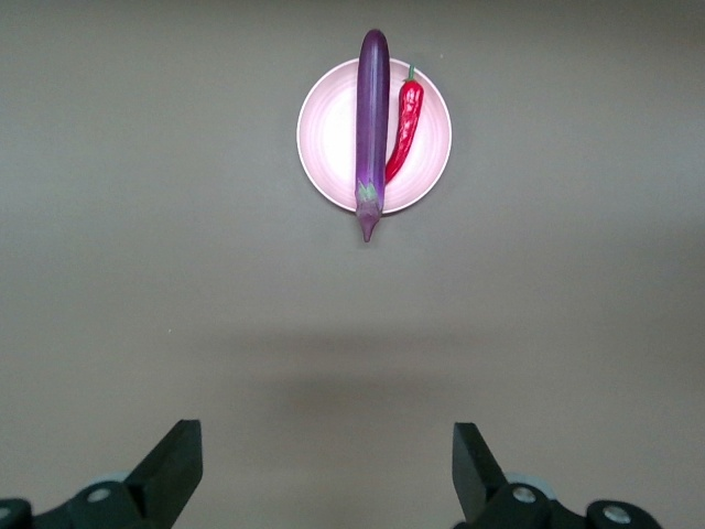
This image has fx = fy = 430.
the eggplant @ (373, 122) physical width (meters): 0.037
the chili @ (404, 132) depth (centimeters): 54.5
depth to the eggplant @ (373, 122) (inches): 19.8
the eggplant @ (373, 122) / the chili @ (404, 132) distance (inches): 2.3
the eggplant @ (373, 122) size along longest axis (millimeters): 247
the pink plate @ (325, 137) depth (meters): 0.558
